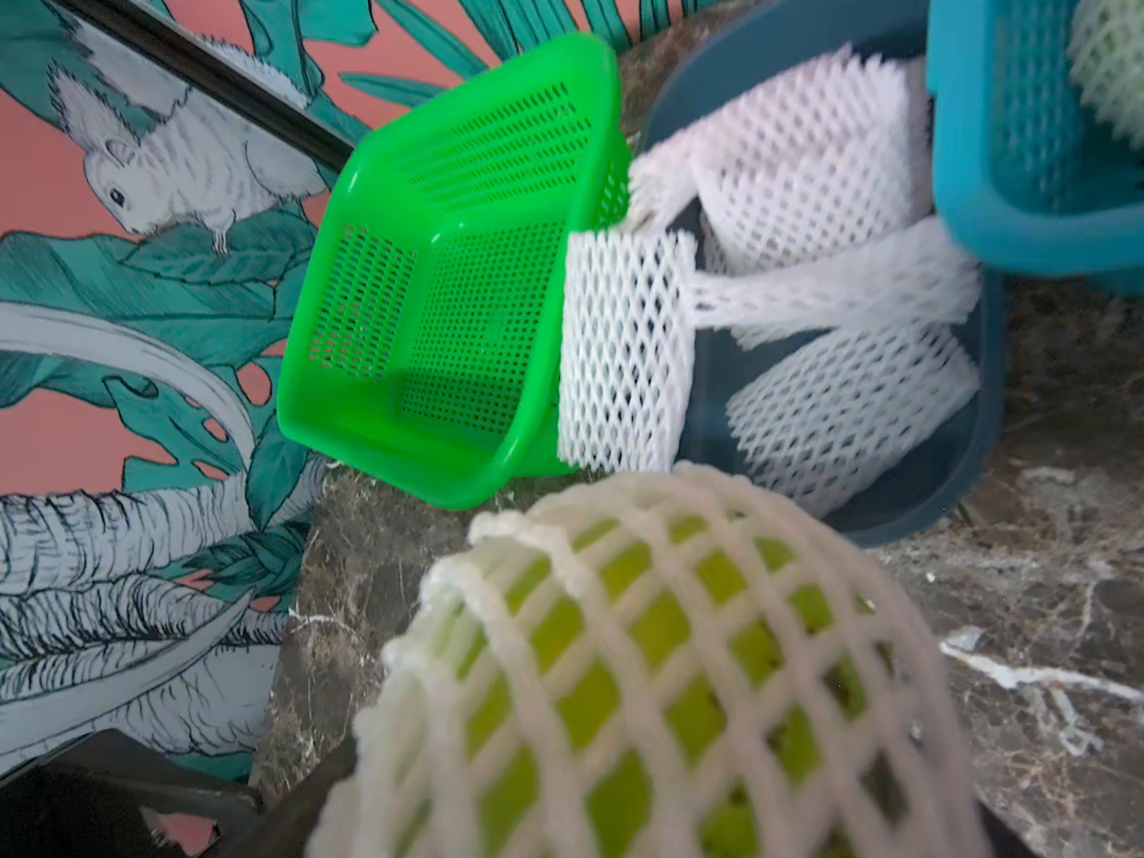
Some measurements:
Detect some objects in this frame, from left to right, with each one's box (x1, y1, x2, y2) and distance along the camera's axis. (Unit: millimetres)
green plastic basket: [278, 34, 630, 509], 521 mm
white foam net sleeve: [558, 231, 697, 472], 230 mm
white foam net sleeve: [625, 46, 926, 231], 184 mm
white foam net sleeve: [686, 216, 982, 339], 179 mm
white foam net sleeve: [689, 62, 931, 274], 189 mm
white foam net sleeve: [727, 325, 979, 516], 244 mm

